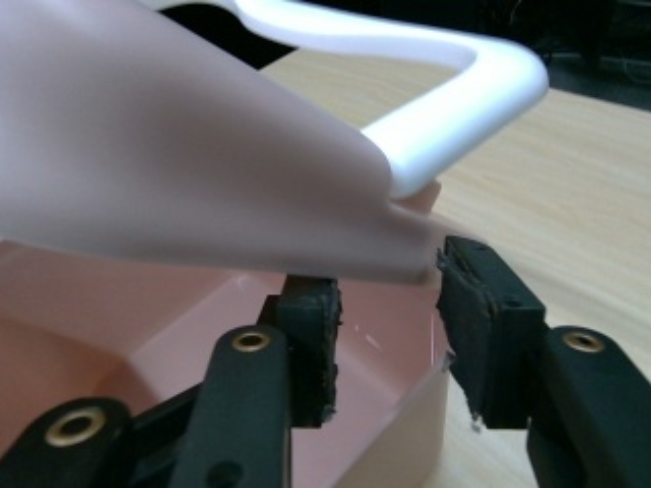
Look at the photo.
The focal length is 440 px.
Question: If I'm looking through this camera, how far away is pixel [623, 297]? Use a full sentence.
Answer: The estimated depth of pixel [623, 297] from the camera is 28.5 centimeters.

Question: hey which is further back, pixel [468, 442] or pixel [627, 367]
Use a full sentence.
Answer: Between pixel [627, 367] and pixel [468, 442], the one that lies farther from the camera is pixel [468, 442].

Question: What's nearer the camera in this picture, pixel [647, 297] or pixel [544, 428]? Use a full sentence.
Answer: From the camera's viewpoint, the closer of pixel [647, 297] and pixel [544, 428] is pixel [544, 428].

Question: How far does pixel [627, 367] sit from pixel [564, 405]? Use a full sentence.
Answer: A straight line from pixel [564, 405] to pixel [627, 367] would be 1.1 centimeters long.

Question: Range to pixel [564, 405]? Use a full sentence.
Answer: Pixel [564, 405] lies at roughly 5.9 centimeters from the camera.

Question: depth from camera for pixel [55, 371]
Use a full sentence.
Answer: Looking through the camera, pixel [55, 371] is about 27.4 centimeters away.

